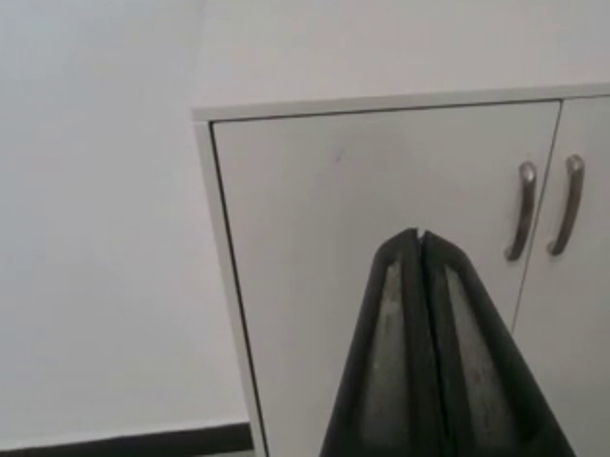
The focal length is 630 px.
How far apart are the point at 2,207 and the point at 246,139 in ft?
1.457

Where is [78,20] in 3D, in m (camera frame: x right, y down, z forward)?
(-0.205, -0.189, 0.622)

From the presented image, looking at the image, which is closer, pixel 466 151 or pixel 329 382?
pixel 466 151

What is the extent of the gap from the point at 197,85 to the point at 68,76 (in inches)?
11.71

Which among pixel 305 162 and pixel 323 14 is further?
pixel 323 14

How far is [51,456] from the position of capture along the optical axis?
0.970 meters

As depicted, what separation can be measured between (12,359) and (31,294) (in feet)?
0.405

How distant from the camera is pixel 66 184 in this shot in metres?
0.715

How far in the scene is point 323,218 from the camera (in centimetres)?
43.3

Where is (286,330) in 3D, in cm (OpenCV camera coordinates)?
(-1.3, 7.9, 48.9)

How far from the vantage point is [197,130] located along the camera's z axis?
384 millimetres

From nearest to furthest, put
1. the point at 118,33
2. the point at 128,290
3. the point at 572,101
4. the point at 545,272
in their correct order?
the point at 572,101, the point at 545,272, the point at 118,33, the point at 128,290

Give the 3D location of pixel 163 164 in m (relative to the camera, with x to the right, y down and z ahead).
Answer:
(-0.150, -0.067, 0.709)

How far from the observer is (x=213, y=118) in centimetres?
38.2

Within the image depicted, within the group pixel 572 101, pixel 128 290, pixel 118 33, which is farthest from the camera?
pixel 128 290

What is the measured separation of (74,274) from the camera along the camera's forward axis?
787 mm

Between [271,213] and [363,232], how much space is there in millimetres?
68

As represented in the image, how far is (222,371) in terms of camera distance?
2.976 ft

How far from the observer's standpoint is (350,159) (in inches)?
16.10

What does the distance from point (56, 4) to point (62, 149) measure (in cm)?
14.6

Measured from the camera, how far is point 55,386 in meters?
0.897

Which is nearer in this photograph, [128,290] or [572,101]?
[572,101]

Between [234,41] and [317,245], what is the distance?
161 millimetres
